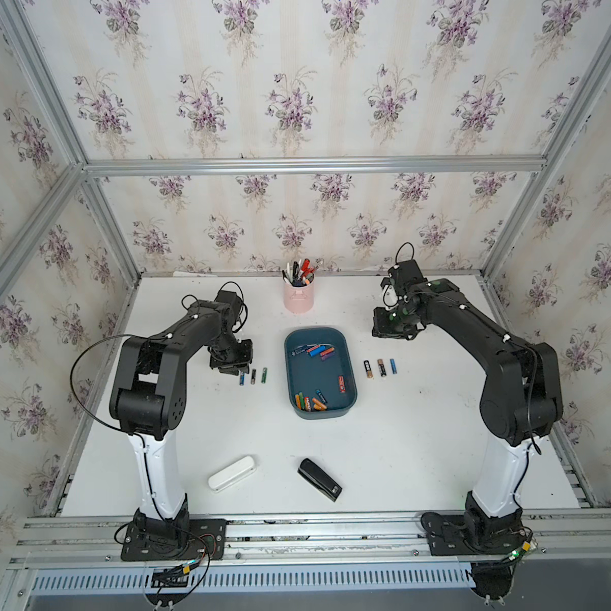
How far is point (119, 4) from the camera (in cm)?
73.1
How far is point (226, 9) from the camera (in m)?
0.74
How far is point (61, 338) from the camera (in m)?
0.91
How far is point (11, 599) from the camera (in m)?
0.69
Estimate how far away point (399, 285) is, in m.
0.78
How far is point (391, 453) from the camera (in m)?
0.86
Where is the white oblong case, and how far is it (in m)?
(220, 479), 0.793 m
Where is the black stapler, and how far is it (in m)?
(324, 485), 0.785 m
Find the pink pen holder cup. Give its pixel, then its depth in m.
(298, 301), 1.096 m
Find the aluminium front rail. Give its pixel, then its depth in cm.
(599, 537), 75.5 cm
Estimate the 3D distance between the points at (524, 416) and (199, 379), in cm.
75.7
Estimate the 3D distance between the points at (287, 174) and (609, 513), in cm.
108.9
